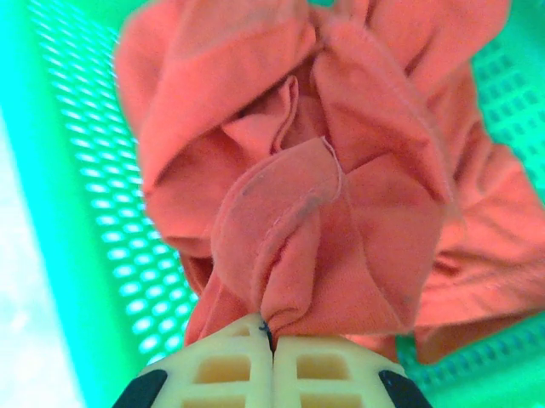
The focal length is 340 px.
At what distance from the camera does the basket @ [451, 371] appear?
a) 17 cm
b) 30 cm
a
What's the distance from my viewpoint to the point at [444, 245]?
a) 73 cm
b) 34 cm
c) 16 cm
c
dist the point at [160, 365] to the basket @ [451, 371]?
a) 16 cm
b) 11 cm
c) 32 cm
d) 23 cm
a
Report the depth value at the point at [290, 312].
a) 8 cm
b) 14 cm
a
